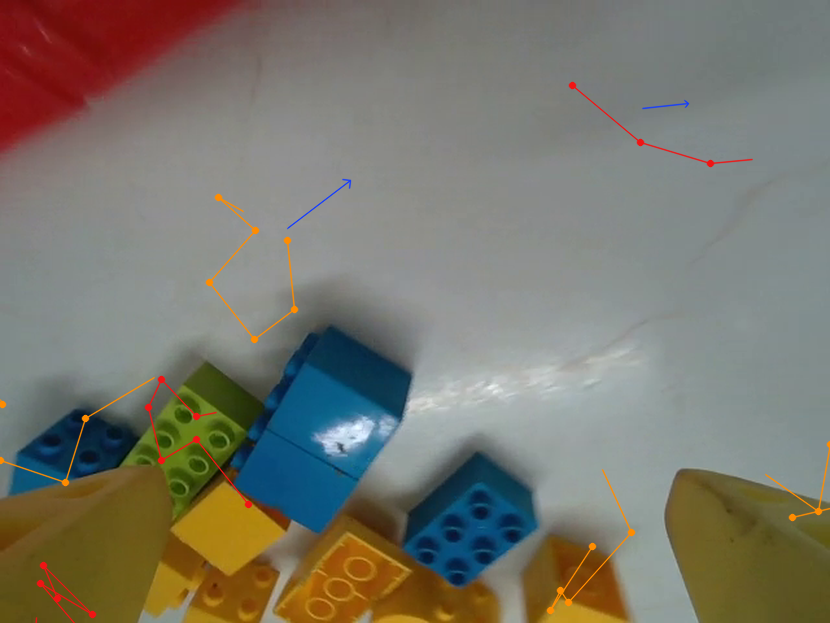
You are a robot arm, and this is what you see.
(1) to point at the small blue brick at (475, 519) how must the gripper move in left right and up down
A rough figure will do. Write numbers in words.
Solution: Two centimetres right and nine centimetres down
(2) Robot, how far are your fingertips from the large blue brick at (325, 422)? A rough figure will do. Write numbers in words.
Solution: Nine centimetres
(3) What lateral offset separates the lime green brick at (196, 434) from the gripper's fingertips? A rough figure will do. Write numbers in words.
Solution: Nine centimetres left
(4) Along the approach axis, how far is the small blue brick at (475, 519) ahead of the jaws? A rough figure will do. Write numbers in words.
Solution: Seven centimetres
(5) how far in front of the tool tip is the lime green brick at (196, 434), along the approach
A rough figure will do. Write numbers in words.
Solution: Eight centimetres
